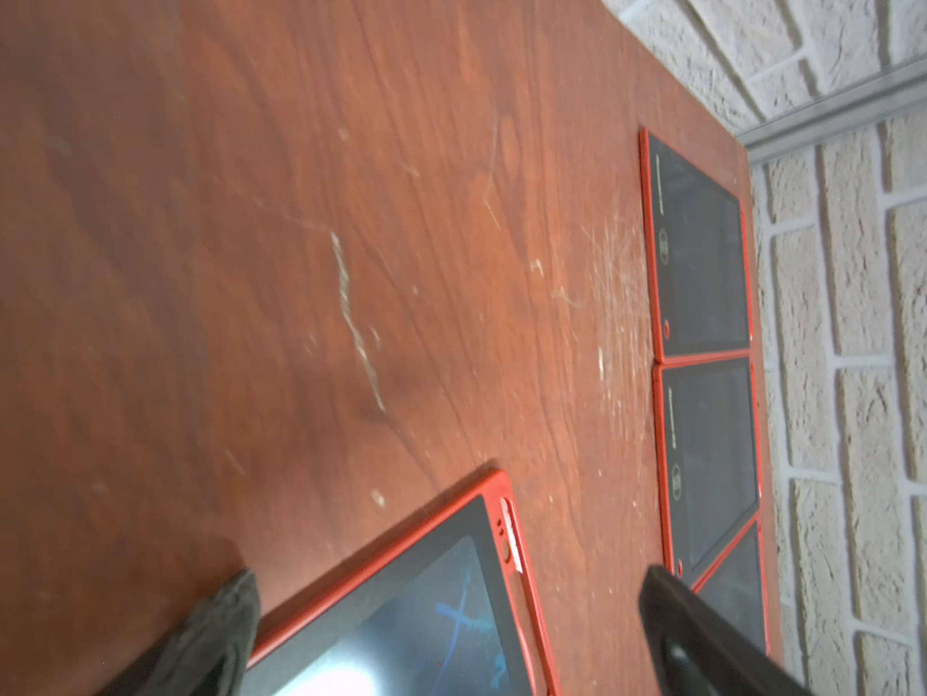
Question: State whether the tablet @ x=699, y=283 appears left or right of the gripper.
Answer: Right

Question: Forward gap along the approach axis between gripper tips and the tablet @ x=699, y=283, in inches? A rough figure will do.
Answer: 9 in

